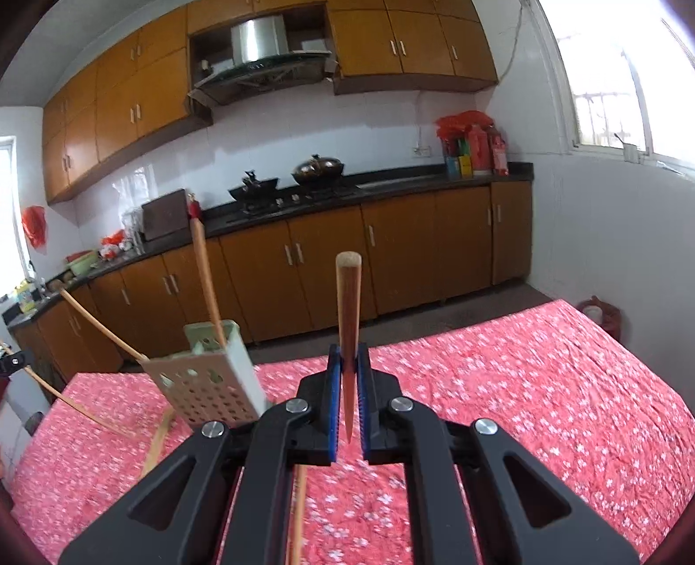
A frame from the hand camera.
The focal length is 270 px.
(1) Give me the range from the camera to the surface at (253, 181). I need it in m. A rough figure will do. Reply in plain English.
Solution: The distance between the lens and the surface at (253, 181) is 1.35 m.
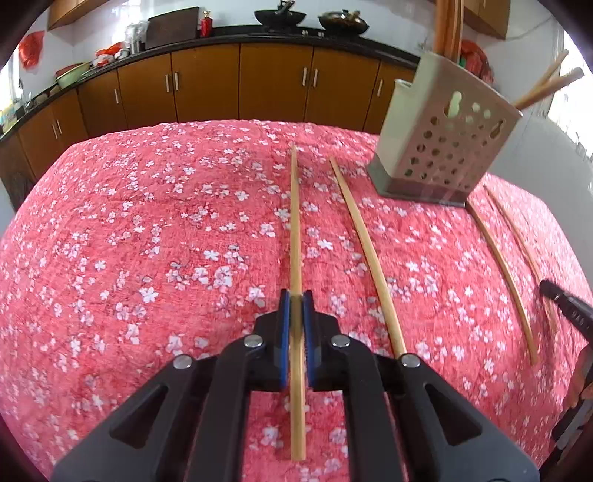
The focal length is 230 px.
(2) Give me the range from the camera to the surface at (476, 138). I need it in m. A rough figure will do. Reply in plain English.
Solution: The distance between the lens and the surface at (476, 138) is 0.15 m.
